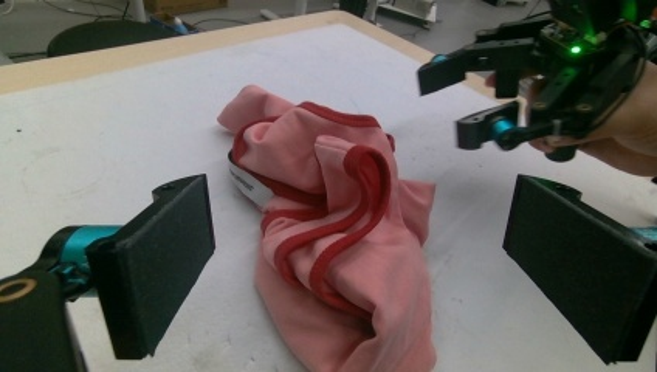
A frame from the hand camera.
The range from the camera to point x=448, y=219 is 29 centimetres.
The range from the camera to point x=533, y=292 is 25 centimetres.
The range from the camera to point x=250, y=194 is 25 centimetres.
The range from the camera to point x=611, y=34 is 20 centimetres.
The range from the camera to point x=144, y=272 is 7 centimetres.
